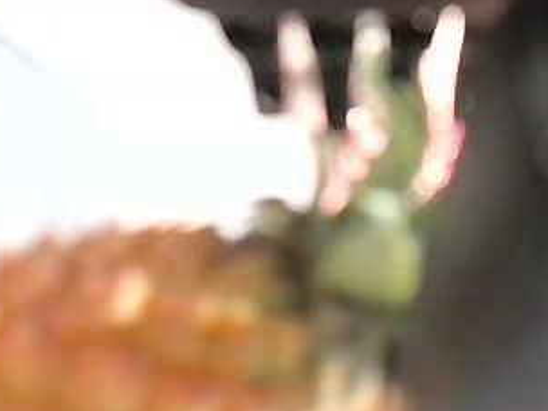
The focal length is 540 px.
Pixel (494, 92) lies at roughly 0.06 meters from the camera.
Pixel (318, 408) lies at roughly 0.09 meters from the camera.
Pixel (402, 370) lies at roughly 0.09 meters from the camera.
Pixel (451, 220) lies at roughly 0.07 meters from the camera.
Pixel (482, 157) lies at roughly 0.06 meters from the camera.
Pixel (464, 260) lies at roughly 0.07 meters from the camera.
